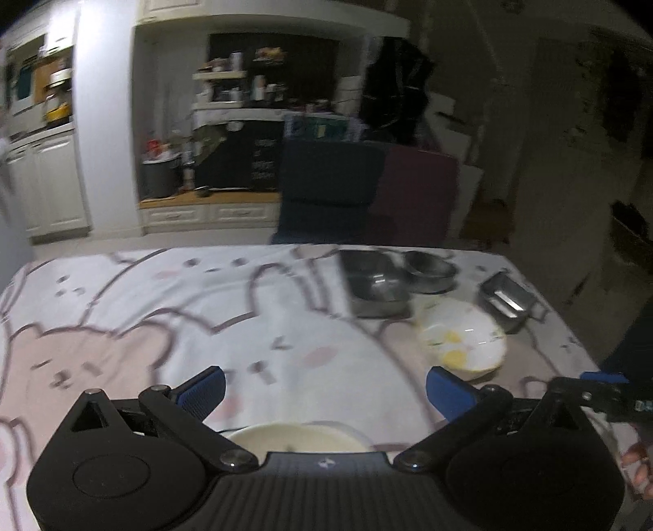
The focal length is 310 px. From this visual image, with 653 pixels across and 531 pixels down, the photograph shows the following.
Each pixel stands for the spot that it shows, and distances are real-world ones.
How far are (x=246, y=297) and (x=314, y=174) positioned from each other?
2.646ft

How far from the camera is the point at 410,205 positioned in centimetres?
205.6

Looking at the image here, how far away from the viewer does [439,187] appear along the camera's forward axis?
6.712 ft

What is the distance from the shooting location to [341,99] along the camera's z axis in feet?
6.147

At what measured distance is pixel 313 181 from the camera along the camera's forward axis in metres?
1.144

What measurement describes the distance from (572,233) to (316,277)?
2.735 meters

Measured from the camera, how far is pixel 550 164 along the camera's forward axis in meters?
2.131

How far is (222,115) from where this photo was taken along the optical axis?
1652mm

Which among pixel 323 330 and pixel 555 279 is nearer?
pixel 323 330

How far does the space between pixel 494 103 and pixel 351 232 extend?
6.039ft

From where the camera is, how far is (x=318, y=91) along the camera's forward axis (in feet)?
6.354

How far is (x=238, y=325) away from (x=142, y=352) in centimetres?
14.8

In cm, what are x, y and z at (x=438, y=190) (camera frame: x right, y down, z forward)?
(84.2, -80.1, 206.8)

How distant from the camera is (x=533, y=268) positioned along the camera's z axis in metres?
2.497

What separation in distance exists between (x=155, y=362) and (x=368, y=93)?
1949mm

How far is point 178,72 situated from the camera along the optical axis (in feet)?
5.281

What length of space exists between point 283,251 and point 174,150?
5.975 ft

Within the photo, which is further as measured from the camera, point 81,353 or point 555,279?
point 555,279

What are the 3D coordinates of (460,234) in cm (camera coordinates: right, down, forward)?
(125.3, -59.8, 260.7)

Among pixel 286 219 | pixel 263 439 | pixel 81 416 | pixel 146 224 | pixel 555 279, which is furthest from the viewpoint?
pixel 555 279

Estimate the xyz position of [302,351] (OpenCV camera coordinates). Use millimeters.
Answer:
(-31, 72, 415)

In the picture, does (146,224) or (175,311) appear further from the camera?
(146,224)

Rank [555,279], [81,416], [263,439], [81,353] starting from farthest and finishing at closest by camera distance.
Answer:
[555,279] → [81,353] → [263,439] → [81,416]
